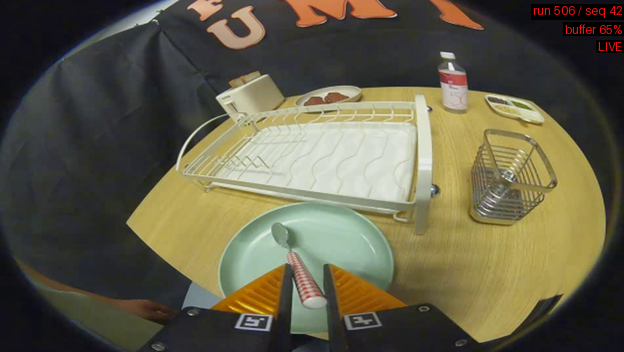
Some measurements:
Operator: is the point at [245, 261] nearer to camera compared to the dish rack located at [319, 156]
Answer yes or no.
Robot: Yes
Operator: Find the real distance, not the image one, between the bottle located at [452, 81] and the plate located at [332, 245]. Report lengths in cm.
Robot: 43.4 cm
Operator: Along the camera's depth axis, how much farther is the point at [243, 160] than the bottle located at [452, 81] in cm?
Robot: 17.8 cm
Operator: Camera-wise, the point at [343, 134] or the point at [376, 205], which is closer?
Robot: The point at [376, 205]
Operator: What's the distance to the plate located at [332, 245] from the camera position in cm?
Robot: 24.6 cm
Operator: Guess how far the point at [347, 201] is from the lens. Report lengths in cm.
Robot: 25.0 cm
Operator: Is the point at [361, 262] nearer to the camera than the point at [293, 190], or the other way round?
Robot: The point at [361, 262]
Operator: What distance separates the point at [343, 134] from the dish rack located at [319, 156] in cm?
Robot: 8.4 cm
